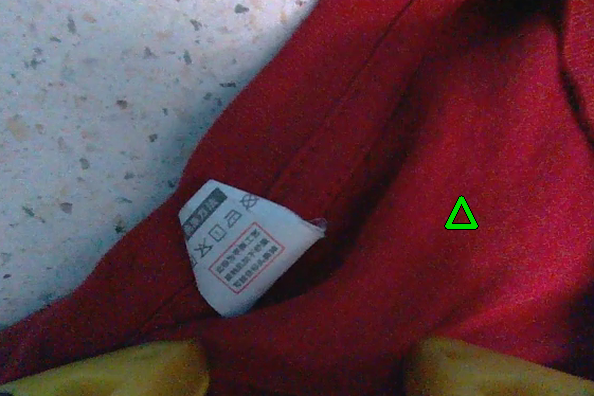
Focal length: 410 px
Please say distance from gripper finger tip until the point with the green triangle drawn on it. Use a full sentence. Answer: The separation between the fingertips and the point with the green triangle drawn on it measures 1.9 inches.
